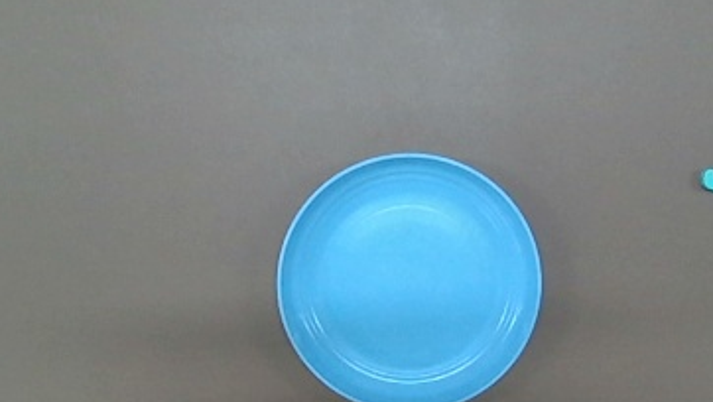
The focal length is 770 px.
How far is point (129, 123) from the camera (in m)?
0.578
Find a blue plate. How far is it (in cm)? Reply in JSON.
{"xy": [410, 261], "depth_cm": 58.6}
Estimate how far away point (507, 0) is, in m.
0.561
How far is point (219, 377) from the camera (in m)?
0.608
